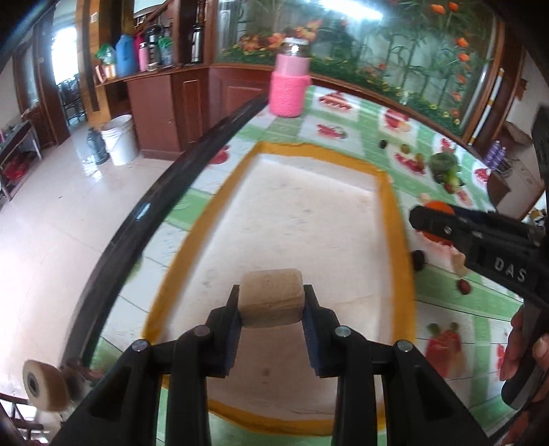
Check if point 215,138 is closer to camera than point 419,86. yep
Estimate the distance between the camera and point 162,333. Depth: 14.0 centimetres.
Point 419,86 from point 244,97, distance? Somewhere around 113.8 centimetres.
How far away from the viewer does point 266,396 sit? Roughly 12.6 centimetres.
